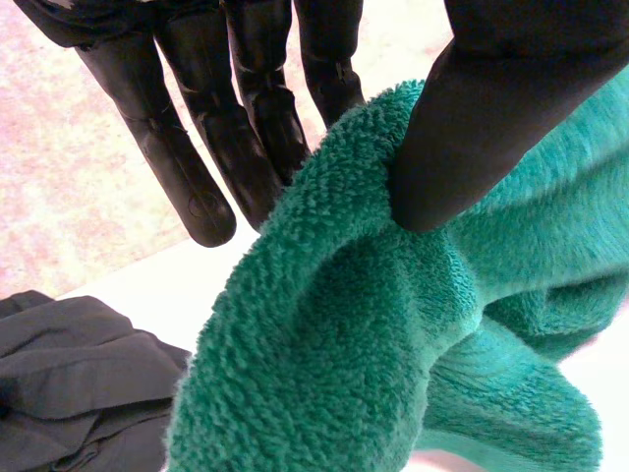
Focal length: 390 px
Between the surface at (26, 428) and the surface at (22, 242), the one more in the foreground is the surface at (26, 428).
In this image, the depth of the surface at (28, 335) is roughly 294 mm.
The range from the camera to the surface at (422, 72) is 767 mm.
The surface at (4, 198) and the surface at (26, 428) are 474 mm apart.
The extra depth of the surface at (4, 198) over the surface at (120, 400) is 315 mm.
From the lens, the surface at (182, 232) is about 684 mm away.
